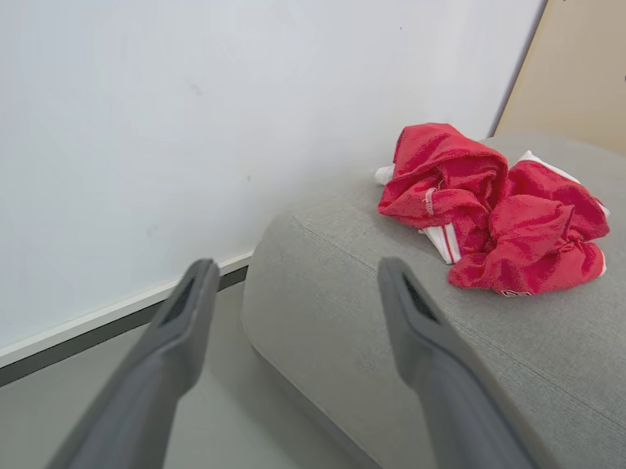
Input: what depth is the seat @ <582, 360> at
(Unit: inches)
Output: The seat @ <582, 360> sits about 14.9 inches away.
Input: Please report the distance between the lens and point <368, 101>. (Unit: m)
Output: About 0.946 meters.
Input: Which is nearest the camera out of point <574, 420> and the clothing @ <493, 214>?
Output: Point <574, 420>.
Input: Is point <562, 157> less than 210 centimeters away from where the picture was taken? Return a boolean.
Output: True
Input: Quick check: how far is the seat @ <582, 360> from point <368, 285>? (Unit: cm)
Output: About 21.4 centimeters, straight-line.
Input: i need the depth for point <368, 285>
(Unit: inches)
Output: Approximately 18.2 inches.
